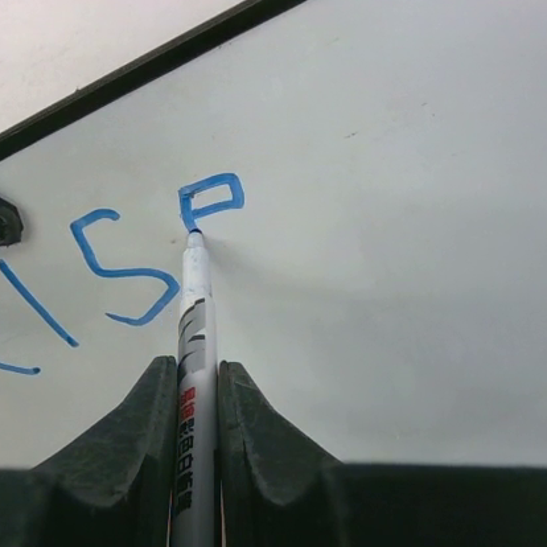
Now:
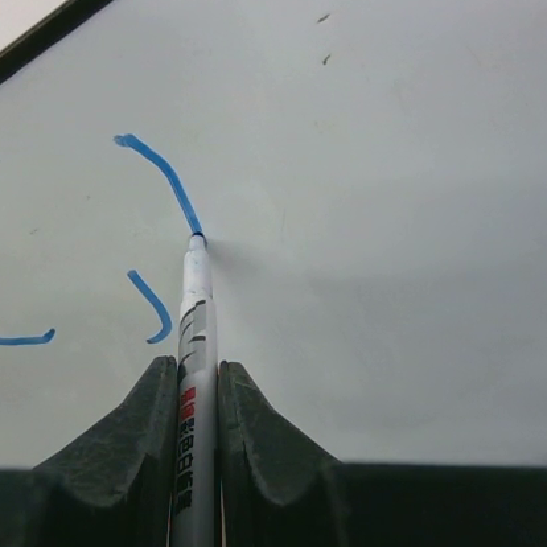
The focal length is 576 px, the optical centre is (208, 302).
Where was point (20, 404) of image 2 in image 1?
[251, 327]
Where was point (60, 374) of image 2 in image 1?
[305, 299]
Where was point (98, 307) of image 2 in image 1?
[376, 229]
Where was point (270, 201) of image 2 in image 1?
out of view
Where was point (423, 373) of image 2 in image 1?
out of view
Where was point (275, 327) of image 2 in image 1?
[540, 274]
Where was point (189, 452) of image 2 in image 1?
on the gripper
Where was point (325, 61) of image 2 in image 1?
out of view
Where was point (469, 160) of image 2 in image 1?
out of view
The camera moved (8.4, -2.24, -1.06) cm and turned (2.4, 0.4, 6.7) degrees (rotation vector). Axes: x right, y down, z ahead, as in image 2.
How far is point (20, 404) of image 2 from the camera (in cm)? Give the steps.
Same point in image 1: (251, 327)
Lens distortion: small
Without the rotation = (251, 327) rotated by (-2.4, -0.4, -6.7) degrees = (251, 346)
Shift in x = 251 - 20 = 231 px
Pixels from centre = 251 - 208 = 43 px
Depth = (focal length * move right - pixels from centre * move ahead) / shift = (576 * 8.4 - 43 * (-1.06)) / 231 = (4838.4 - (-45.58)) / 231 = 4883.98 / 231 = 21.1 cm
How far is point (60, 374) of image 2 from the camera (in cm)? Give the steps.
Same point in image 1: (305, 299)
Lens distortion: small
Without the rotation = (305, 299) rotated by (-2.4, -0.4, -6.7) degrees = (301, 312)
Shift in x = 301 - 60 = 241 px
Pixels from centre = 301 - 208 = 93 px
Depth = (focal length * move right - pixels from centre * move ahead) / shift = (576 * 8.4 - 93 * (-1.06)) / 241 = (4838.4 - (-98.58)) / 241 = 4936.98 / 241 = 20.5 cm
